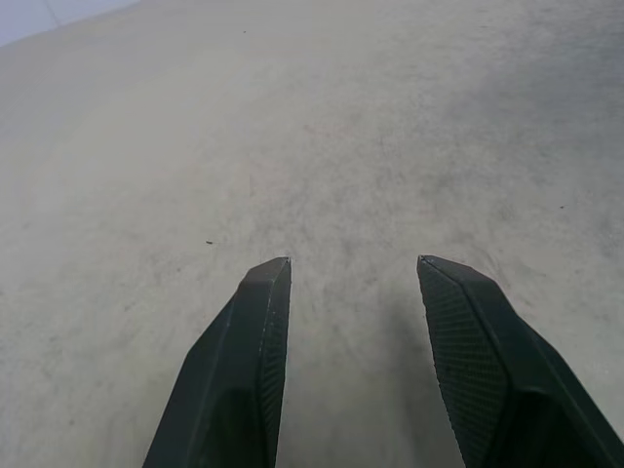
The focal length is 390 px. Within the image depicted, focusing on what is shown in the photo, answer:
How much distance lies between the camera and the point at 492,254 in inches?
4.59

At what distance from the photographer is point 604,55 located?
0.177 meters

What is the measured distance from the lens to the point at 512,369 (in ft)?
0.199

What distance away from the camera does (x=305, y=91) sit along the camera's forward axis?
8.03 inches

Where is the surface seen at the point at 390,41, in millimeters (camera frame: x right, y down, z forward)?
(46, -114, 224)

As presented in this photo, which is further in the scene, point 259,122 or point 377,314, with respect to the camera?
point 259,122

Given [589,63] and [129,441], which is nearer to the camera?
[129,441]

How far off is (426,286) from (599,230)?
60 mm

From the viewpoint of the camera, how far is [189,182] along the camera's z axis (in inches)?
6.64

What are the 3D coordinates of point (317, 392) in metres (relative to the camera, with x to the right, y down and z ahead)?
(0.001, 0.038, 0.094)

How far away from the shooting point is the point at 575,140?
146 millimetres

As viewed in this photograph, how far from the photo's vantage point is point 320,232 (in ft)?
0.447

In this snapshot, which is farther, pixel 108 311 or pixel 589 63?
pixel 589 63

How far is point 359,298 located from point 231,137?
11.2cm

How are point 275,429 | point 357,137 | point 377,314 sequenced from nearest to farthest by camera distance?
point 275,429 → point 377,314 → point 357,137

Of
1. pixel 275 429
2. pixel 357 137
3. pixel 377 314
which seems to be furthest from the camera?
pixel 357 137

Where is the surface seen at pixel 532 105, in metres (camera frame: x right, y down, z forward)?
(0.095, -0.056, 0.163)

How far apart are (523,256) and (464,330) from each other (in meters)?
0.050

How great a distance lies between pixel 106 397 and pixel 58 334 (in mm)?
33

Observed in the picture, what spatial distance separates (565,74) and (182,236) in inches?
7.14

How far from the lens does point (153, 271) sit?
13.7 centimetres

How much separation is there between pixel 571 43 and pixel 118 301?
0.234m

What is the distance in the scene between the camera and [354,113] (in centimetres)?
18.3
